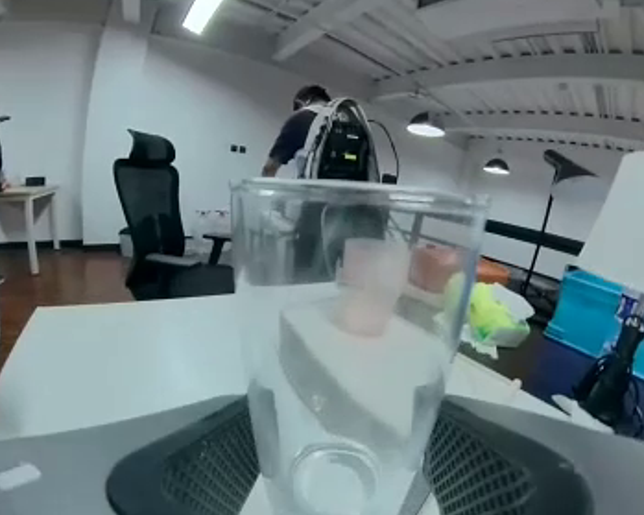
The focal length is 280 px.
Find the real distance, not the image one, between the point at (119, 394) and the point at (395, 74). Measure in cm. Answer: 509.9
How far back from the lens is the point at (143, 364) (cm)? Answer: 29.9
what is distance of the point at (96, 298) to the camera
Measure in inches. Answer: 78.4
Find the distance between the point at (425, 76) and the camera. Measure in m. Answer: 3.615
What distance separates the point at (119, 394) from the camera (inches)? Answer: 9.6
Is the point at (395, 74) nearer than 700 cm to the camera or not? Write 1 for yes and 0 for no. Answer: 1
